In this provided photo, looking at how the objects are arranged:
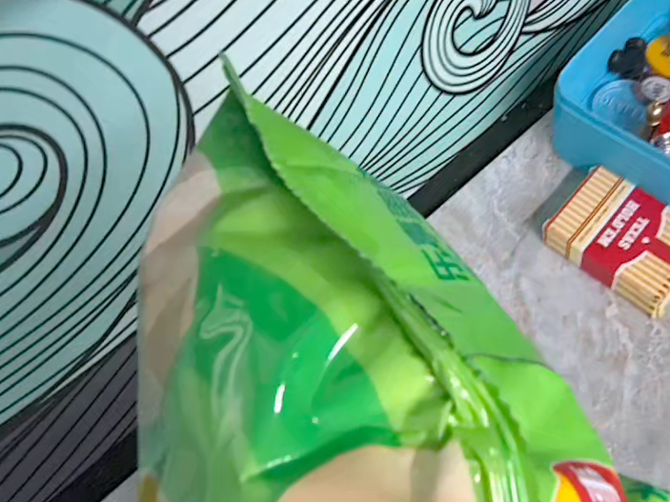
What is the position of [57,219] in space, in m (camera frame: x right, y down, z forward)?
(-0.128, -0.014, 0.353)

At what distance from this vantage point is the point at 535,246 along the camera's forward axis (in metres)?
0.433

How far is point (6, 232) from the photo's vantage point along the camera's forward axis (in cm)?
34.2

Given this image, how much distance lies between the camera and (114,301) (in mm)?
401

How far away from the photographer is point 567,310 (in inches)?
15.90

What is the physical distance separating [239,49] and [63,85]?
84mm

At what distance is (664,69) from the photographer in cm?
46.7

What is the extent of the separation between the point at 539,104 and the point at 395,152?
14.2 centimetres

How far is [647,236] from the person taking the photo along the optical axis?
39.2cm

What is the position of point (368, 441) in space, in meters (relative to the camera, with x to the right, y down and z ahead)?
(0.005, 0.024, 0.089)

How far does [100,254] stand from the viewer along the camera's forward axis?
37.8 centimetres

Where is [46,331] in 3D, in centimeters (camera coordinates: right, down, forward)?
(-14.5, 4.0, 38.7)

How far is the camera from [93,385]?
1.396 feet

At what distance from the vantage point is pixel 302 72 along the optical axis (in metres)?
0.385

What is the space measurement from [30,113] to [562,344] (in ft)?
0.997
